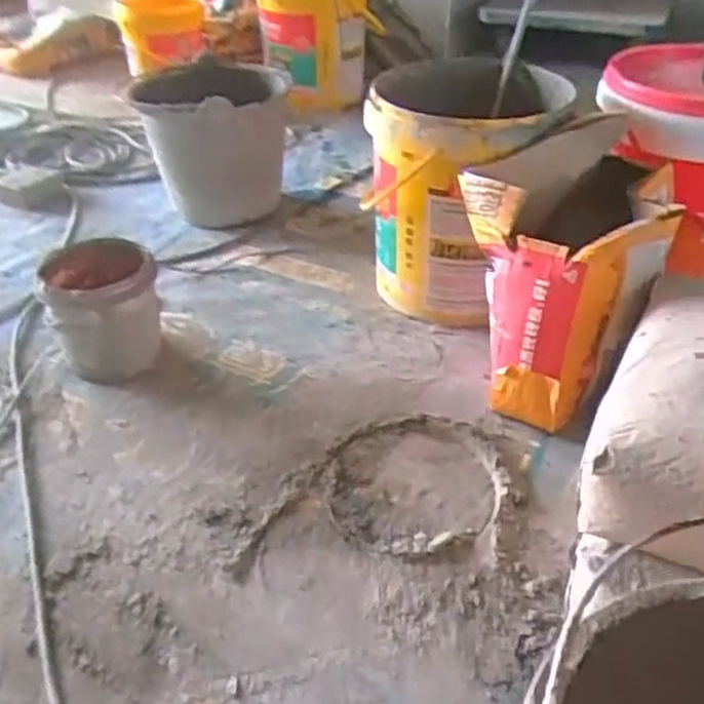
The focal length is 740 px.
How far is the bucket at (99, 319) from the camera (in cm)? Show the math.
Edges: (100, 238), (101, 383)
Actual span ≈ 21.2 cm
Span in pixels = √((101 - 100)² + (383 - 238)²) = 145 px
Depth = focal length · actual span / span in pixels = 740 · 21.2 / 145 = 108.2 cm
